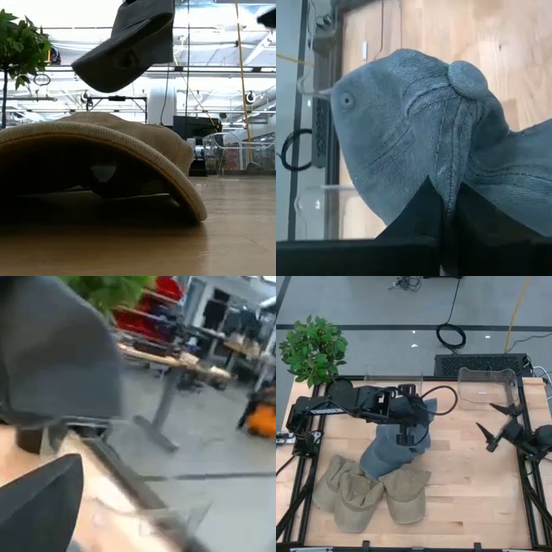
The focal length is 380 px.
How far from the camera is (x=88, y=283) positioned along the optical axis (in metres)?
0.584

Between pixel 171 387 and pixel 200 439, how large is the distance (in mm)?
682

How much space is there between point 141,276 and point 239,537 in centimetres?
186.8

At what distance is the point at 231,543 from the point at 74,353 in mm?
1997

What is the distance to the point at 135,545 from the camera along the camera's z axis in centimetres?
52.2

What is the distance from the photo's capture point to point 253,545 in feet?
6.771

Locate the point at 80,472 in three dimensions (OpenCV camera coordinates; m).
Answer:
(-0.016, 0.016, 0.106)

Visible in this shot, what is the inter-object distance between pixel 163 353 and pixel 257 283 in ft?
10.346

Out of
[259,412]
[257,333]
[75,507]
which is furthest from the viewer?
[257,333]

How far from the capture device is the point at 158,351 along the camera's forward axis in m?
2.748

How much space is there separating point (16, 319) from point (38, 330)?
0.051ft

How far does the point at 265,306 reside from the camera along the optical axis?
516.9cm

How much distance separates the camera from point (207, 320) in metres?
5.305

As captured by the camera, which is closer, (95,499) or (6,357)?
(6,357)

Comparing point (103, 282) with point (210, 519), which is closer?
point (103, 282)

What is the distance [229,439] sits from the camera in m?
3.729

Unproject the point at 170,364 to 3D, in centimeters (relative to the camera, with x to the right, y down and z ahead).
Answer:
(24.1, -36.1, 269.0)

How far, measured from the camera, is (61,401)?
0.922ft

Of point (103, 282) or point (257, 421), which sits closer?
point (103, 282)

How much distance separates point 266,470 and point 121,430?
131.1cm

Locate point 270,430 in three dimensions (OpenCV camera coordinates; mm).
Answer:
(1454, 176, 3963)

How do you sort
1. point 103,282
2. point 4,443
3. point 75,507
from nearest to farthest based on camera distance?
point 75,507 → point 103,282 → point 4,443

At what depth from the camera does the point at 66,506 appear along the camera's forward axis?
9.5 centimetres
